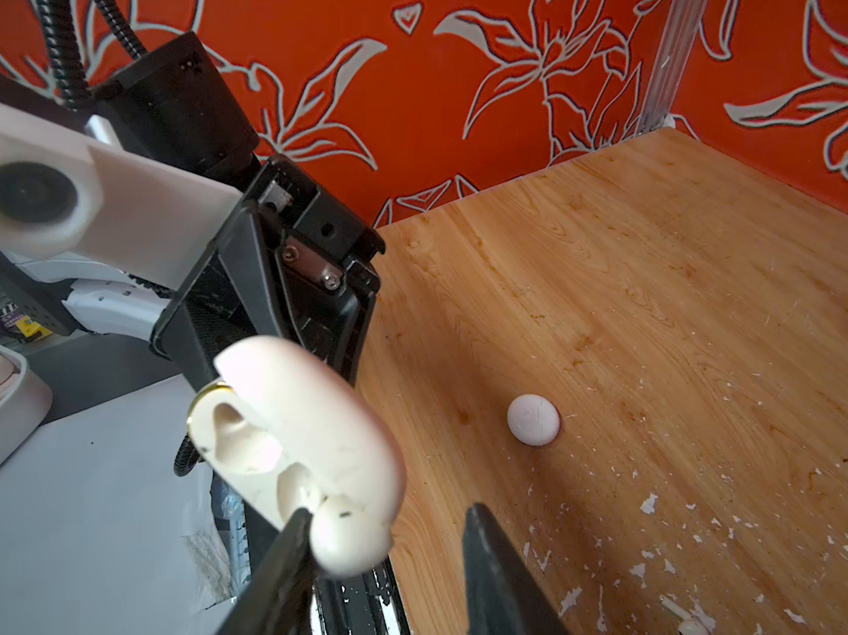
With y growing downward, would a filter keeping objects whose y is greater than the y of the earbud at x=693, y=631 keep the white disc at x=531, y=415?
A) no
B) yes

A) no

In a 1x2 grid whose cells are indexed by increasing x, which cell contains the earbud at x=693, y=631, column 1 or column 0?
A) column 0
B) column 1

B) column 1

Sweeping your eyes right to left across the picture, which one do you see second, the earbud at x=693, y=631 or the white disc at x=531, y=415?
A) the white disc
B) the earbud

A) the white disc

